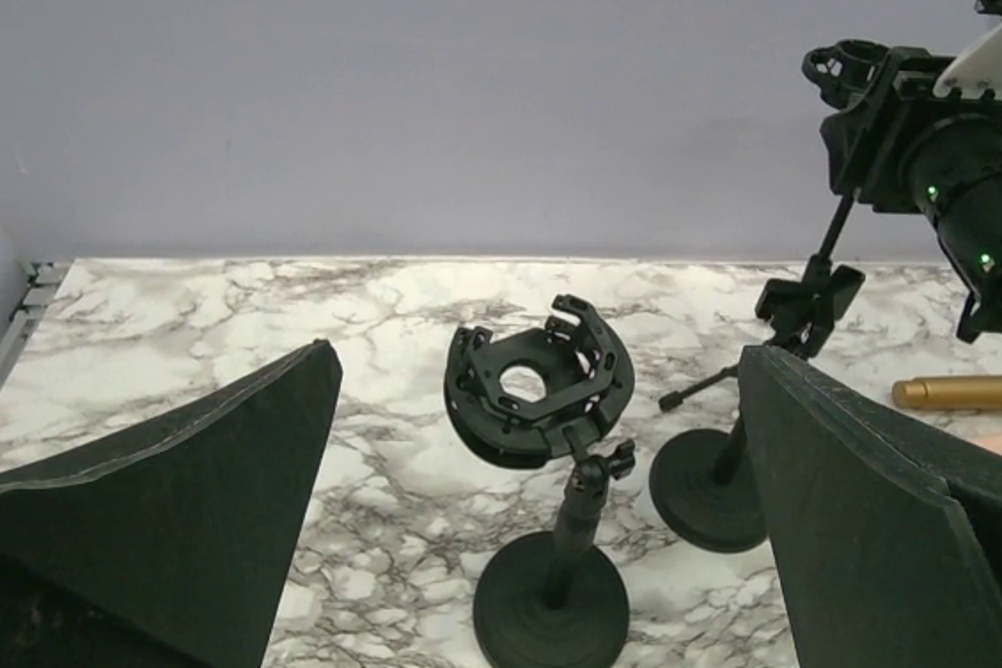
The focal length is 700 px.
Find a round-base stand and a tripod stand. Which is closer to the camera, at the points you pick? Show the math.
Round-base stand: at (550, 651), depth ~ 45.5 cm
Tripod stand: at (703, 486), depth ~ 56.3 cm
Compare the depths: 45.5 < 56.3
Closer to the camera: round-base stand
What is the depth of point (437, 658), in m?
0.455
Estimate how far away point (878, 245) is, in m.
0.849
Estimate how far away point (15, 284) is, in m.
0.653
